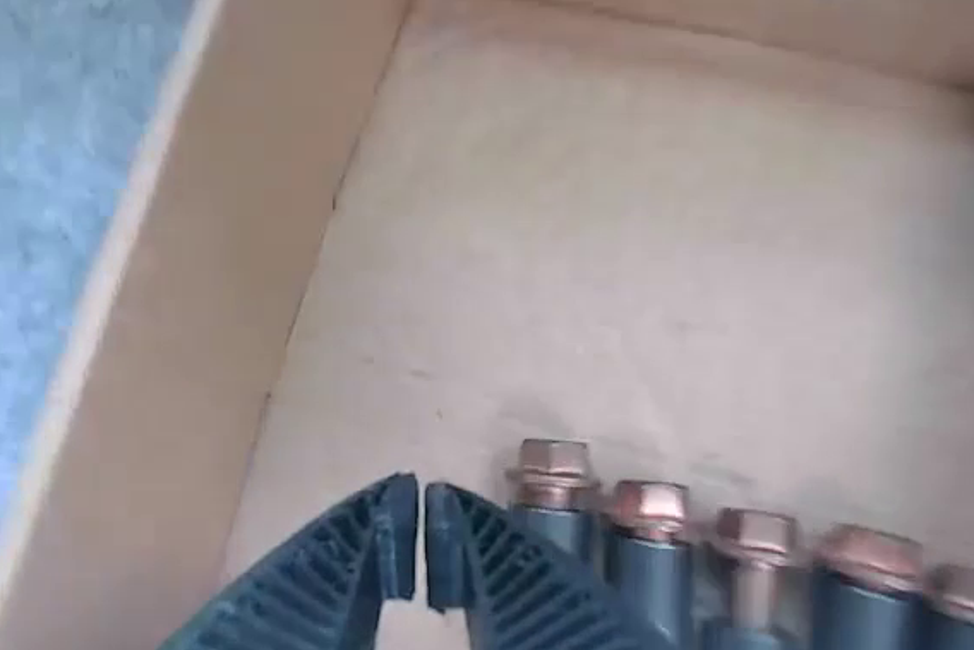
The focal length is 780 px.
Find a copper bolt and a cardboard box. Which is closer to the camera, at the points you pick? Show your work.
Copper bolt: pixel (554, 477), depth ≈ 17.6 cm
Cardboard box: pixel (467, 198), depth ≈ 20.6 cm
Compare the depths: 17.6 < 20.6
Closer: copper bolt
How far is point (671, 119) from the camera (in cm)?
20.0
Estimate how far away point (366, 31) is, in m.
0.200
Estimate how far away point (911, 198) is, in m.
0.186
